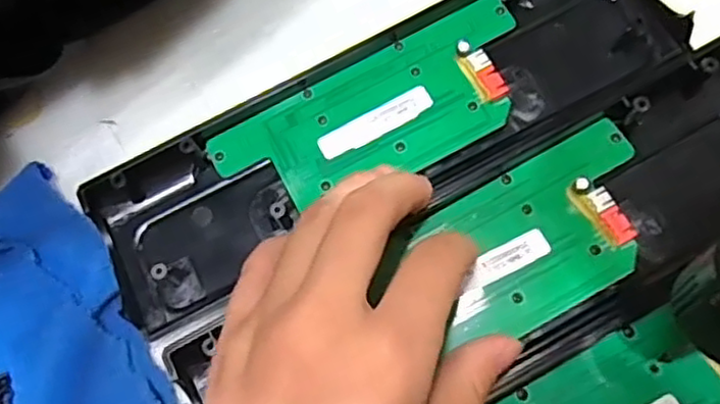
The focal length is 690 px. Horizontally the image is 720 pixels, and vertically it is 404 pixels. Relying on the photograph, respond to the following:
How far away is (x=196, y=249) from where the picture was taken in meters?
0.282

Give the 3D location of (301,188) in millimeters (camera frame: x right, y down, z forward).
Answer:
(-23, -6, 275)

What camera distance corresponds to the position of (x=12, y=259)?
27.6 centimetres

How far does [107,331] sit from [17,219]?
60 millimetres

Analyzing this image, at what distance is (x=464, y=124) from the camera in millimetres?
280

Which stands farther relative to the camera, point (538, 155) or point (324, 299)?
point (538, 155)

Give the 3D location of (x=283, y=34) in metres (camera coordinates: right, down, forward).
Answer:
(-0.035, -0.077, 0.310)

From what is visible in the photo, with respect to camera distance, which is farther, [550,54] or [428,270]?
[550,54]

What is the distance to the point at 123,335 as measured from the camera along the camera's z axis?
27.1 cm

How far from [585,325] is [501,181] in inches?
2.40

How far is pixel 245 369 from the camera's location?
0.199 meters

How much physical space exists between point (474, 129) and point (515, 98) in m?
0.024

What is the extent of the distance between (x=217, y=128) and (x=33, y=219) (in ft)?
0.277

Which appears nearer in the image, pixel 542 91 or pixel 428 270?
pixel 428 270

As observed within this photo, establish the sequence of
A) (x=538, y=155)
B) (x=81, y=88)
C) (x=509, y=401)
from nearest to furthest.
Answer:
(x=509, y=401)
(x=538, y=155)
(x=81, y=88)

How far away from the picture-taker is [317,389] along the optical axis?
0.185m

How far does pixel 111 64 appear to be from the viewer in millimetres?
306

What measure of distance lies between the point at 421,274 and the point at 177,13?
18.0 centimetres

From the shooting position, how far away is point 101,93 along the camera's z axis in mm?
304

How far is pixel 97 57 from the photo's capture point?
306mm

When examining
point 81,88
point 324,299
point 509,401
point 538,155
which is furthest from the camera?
point 81,88

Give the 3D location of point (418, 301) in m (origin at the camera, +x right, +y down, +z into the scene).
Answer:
(0.016, 0.028, 0.199)
